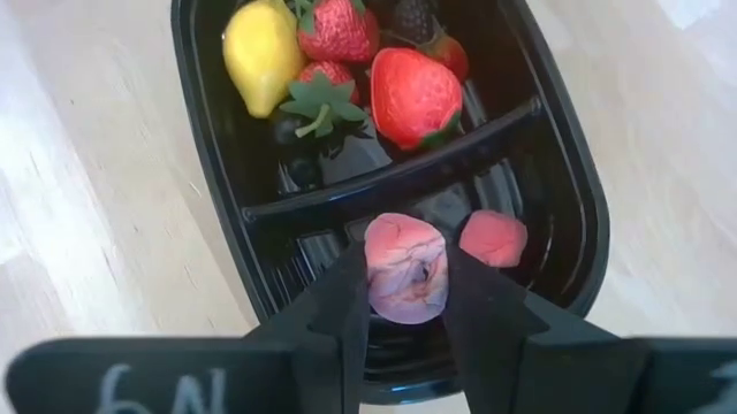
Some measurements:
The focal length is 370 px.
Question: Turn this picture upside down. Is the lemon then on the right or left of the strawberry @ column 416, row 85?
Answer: right

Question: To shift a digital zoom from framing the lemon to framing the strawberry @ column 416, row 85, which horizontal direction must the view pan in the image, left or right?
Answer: right

